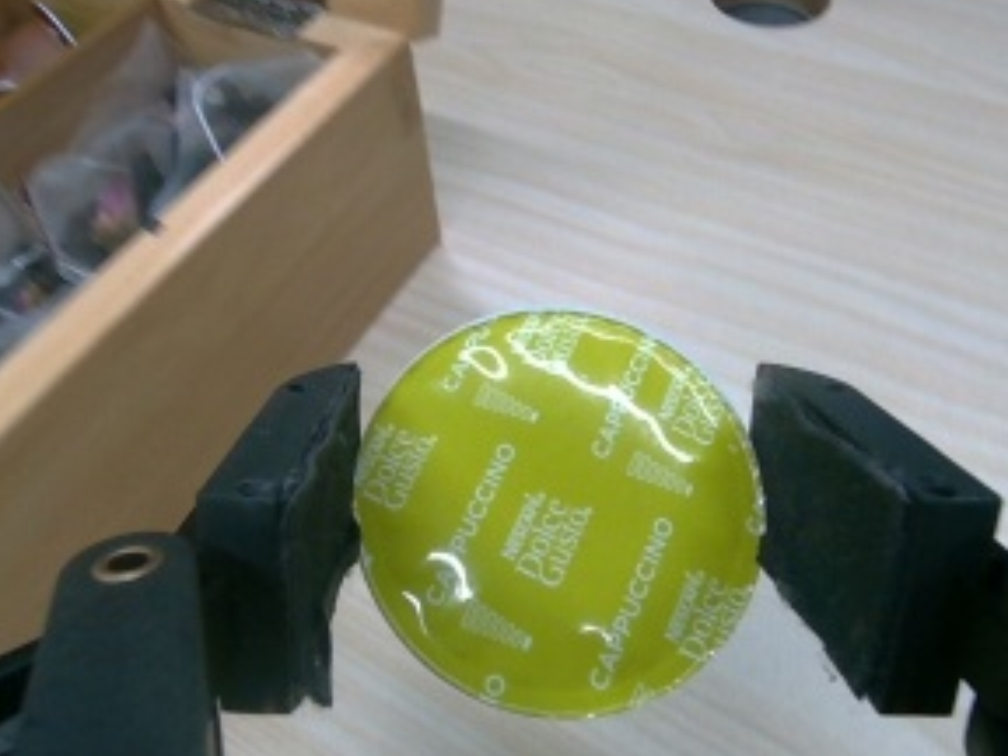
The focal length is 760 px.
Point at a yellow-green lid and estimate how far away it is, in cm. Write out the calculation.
Location: (558, 502)
Edges: (358, 514), (761, 514)
Apparent size = 761 - 358 = 403 px
Actual size ≈ 4.4 cm
Depth = focal length · actual size / apparent size = 760 · 4.4 / 403 = 8.3 cm
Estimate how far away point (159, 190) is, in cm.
19.2
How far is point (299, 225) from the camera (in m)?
0.183
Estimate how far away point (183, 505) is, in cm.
18.6
